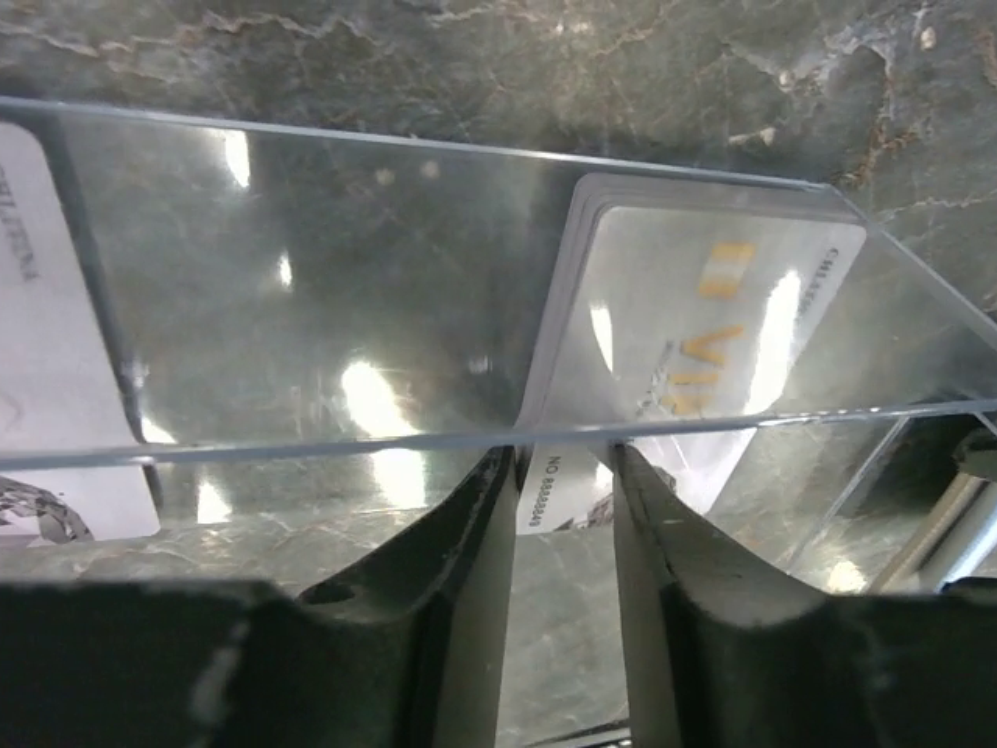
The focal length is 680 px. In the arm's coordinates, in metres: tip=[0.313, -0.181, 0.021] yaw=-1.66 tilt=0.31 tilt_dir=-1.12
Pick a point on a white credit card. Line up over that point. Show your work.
White credit card: pixel (10, 382)
Going straight down, the gripper lands at: (564, 460)
Offset right in the picture ≈ -0.094 m
Offset up in the picture ≈ 0.037 m
Picture right, in the arm's axes = (cos(yaw), sin(yaw)) = (cos(-1.66), sin(-1.66)) = (-0.089, -0.996)
Picture up, in the arm's axes = (-sin(yaw), cos(yaw)) = (0.996, -0.089)
Move = offset right * picture right + offset up * picture up = -0.094 * (-0.089, -0.996) + 0.037 * (0.996, -0.089) = (0.045, 0.090) m
Target = tip + move = (0.313, -0.181) + (0.045, 0.090) = (0.358, -0.091) m
Distance to move = sqrt(0.045^2 + 0.090^2) = 0.101 m
Lined up before moving (within 0.02 m)? 0.101 >= 0.02, so no
